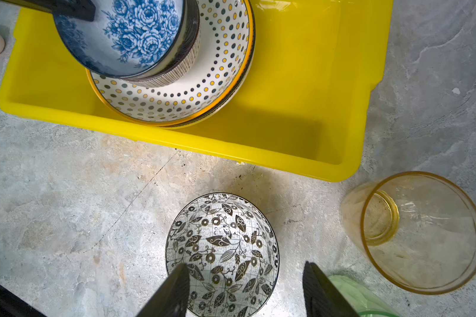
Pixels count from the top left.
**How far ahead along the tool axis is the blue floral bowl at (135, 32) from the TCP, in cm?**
About 18.2 centimeters along the axis.

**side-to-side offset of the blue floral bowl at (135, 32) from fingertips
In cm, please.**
That's 11.2 centimeters left.

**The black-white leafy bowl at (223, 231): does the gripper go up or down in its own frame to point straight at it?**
Move the gripper down.

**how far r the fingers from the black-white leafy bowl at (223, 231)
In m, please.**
Something like 0.162 meters.

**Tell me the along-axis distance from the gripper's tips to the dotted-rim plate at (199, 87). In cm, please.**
20.0 centimeters or so.

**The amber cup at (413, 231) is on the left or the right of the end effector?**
Right, no doubt.

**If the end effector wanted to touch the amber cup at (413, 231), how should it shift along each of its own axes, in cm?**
You'd move 19.0 centimeters right, 7.9 centimeters down and 10.2 centimeters forward.

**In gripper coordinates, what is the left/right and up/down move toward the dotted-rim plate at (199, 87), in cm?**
It's 5.4 centimeters left and 5.2 centimeters up.

